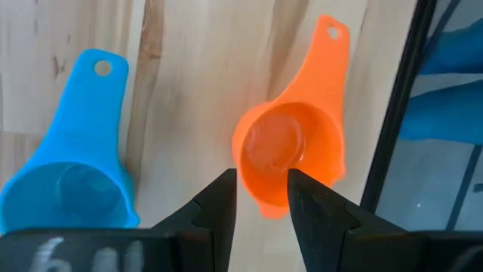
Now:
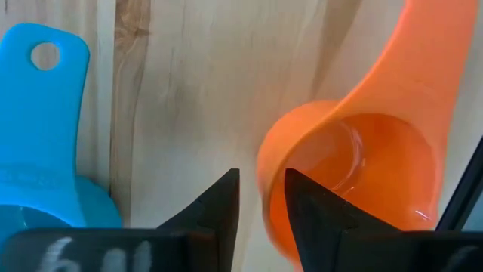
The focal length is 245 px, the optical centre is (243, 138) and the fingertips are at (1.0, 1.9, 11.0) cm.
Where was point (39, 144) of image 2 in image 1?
[94, 123]
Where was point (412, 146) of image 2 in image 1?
[326, 126]
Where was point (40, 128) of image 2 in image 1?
[96, 112]
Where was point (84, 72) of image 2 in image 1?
[125, 79]
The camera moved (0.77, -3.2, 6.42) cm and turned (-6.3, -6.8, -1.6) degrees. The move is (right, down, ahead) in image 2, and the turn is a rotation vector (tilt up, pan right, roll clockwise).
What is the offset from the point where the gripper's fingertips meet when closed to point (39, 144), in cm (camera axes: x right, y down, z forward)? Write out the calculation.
In image 1: (94, 123)
Lens distortion: small
Without the rotation = (94, 123) rotated by (6.3, 6.8, 1.6) degrees = (130, 94)
Parallax in x = 130 - 39 = 91 px
Pixels from centre = 130 - 243 = -113 px
Depth = (focal length · move right - pixels from centre · move ahead) / parallax = (245 · 0.77 - (-113) · 6.42) / 91 = (188.65 - (-725.46)) / 91 = 914.11 / 91 = 10.0 cm
Right of the camera = (x - centre x) · depth / focal length = (39 - 243) · 10.0 / 245 = -8.3 cm
Down from the camera = (y - centre y) · depth / focal length = (144 - 138) · 10.0 / 245 = 0.2 cm
Offset = (right, down, depth) - fingertips = (-8.3, 0.2, 10.0) - (1.0, 1.9, 11.0) = (-9.3, -1.7, -1.0) cm
Between the fingers? no
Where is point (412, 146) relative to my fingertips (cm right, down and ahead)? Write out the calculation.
In image 1: (326, 126)
Lens distortion: small
Without the rotation = (326, 126) rotated by (6.3, 6.8, 1.6) degrees = (362, 100)
Parallax in x = 362 - 412 = -50 px
Pixels from centre = 362 - 243 = 119 px
Depth = (focal length · move right - pixels from centre · move ahead) / parallax = (245 · 0.77 - 119 · 6.42) / (-50) = (188.65 - 763.98) / (-50) = -575.33 / (-50) = 11.5 cm
Right of the camera = (x - centre x) · depth / focal length = (412 - 243) · 11.5 / 245 = 7.9 cm
Down from the camera = (y - centre y) · depth / focal length = (146 - 138) · 11.5 / 245 = 0.4 cm
Offset = (right, down, depth) - fingertips = (7.9, 0.4, 11.5) - (1.0, 1.9, 11.0) = (6.9, -1.5, 0.5) cm
Between the fingers? no
